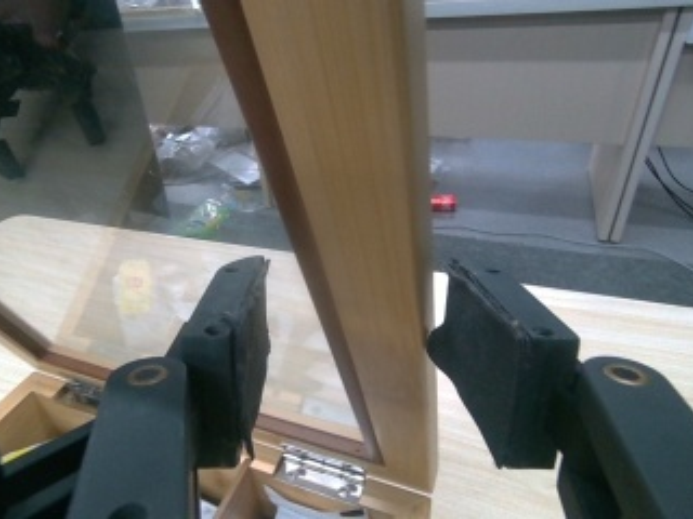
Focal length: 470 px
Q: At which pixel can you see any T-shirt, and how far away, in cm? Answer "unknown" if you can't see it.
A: unknown
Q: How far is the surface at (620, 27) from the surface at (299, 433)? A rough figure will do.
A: The surface at (299, 433) lies at a distance from the surface at (620, 27) of about 139 centimeters.
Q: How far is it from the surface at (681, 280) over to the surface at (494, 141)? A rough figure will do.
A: The 3D distance between the surface at (681, 280) and the surface at (494, 141) comes to 106 centimeters.
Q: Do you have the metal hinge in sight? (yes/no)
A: Yes.
